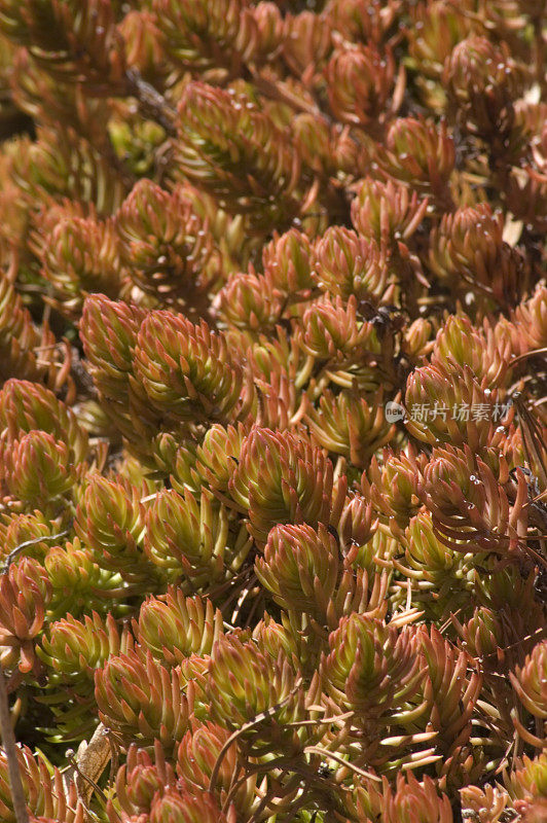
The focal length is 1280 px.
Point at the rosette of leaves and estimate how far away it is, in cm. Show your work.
Location: (374, 682)
Endpoints: (360, 614), (393, 756)
Size in the image = √((393 - 360)² + (756 - 614)²) = 146 px
Physical size ≈ 3.2 cm
Distance from the camera = focal length × physical size / size in the image = 1280 × 3.2 / 146 = 28.1 cm
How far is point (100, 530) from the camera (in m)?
0.337
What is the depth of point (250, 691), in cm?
28.0
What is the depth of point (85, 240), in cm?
40.3
